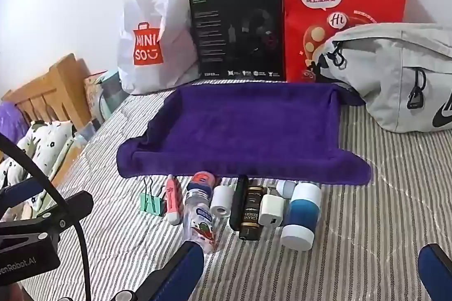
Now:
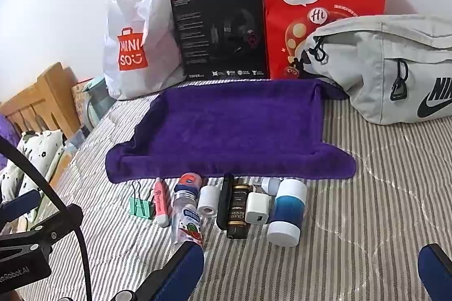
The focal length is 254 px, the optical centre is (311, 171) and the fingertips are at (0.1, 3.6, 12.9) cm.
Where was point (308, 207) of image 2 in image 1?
[323, 212]
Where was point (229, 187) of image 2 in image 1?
[243, 187]
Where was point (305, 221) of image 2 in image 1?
[318, 225]
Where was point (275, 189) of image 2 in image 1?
[290, 192]
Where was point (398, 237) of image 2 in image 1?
[410, 246]
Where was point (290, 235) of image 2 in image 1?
[303, 239]
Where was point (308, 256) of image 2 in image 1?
[321, 261]
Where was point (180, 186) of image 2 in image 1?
[192, 184]
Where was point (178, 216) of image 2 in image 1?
[191, 215]
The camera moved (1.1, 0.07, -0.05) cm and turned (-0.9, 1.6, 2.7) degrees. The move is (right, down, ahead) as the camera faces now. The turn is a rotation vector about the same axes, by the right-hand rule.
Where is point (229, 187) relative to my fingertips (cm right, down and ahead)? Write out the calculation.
Same point in image 1: (243, 187)
Lens distortion: small
With the camera's turn undone = (243, 187) rotated by (0.9, -1.6, -2.7) degrees = (236, 186)
Shift in x = 236 - 229 = 7 px, too small to triangulate
Depth ≈ 31.9 cm
Right of the camera ≈ -10.8 cm
Down from the camera ≈ 2.0 cm
From the fingertips = (right, down, depth) - fingertips = (-10.8, 2.0, 31.9) - (0.1, 3.6, 12.9) = (-10.9, -1.6, 19.0) cm
Between the fingers? no
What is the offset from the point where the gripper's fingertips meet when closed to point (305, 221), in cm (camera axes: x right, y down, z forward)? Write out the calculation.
Same point in image 1: (318, 225)
Lens distortion: small
With the camera's turn undone = (318, 225) rotated by (0.9, -1.6, -2.7) degrees = (313, 221)
Shift in x = 313 - 305 = 8 px, too small to triangulate
Depth ≈ 30.6 cm
Right of the camera = (x - centre x) · depth / focal length = (305 - 311) · 30.6 / 254 = -0.7 cm
Down from the camera = (y - centre y) · depth / focal length = (221 - 171) · 30.6 / 254 = 6.0 cm
From the fingertips = (right, down, depth) - fingertips = (-0.7, 6.0, 30.6) - (0.1, 3.6, 12.9) = (-0.8, 2.4, 17.7) cm
Between the fingers? no
